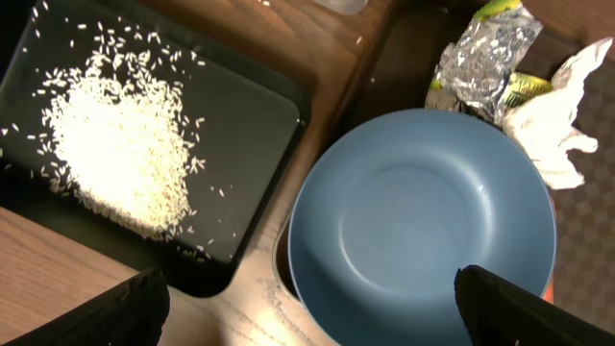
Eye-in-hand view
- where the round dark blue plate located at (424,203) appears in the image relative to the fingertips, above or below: above
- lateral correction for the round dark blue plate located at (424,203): right
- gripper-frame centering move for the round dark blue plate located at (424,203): right 102mm, down 73mm
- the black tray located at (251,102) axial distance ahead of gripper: 200mm
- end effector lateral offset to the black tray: left 51mm
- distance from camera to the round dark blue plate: 277mm
